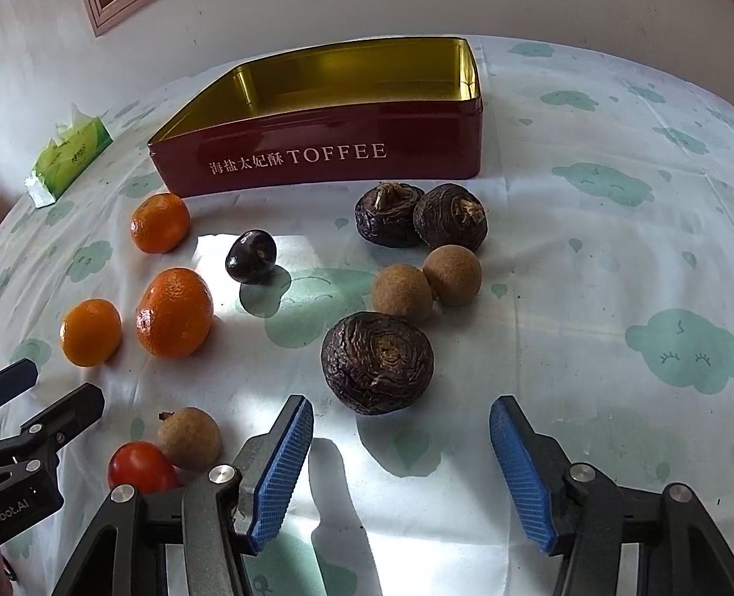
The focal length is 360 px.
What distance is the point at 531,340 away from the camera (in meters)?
0.134

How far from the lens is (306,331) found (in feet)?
0.506

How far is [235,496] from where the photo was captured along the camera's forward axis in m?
0.072

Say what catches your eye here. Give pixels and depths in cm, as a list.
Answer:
- red toffee tin [345,147]: 19.3 cm
- dark cherry [251,257]: 16.4 cm
- big wrinkled dark fruit [378,362]: 11.3 cm
- red tomato [140,466]: 10.4 cm
- table [667,206]: 16.7 cm

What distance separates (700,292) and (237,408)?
23.3cm

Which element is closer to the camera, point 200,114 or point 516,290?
point 516,290

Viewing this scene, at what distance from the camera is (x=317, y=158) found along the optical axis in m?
0.201

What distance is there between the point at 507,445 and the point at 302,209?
167 mm

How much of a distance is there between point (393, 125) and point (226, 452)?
0.575ft

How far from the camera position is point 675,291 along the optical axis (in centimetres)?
13.2

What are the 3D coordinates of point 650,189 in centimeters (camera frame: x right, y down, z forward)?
(18.7, -7.5, 17.8)

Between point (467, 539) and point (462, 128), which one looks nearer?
point (467, 539)

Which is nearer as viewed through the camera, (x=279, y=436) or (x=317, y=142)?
(x=279, y=436)

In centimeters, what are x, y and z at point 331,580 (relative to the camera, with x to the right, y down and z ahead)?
(-1.4, 9.4, 9.3)

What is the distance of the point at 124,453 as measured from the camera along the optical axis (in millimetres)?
106

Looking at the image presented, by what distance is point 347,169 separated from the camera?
20.5cm

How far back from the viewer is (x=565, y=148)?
0.212m

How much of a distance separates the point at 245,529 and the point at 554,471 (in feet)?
0.234
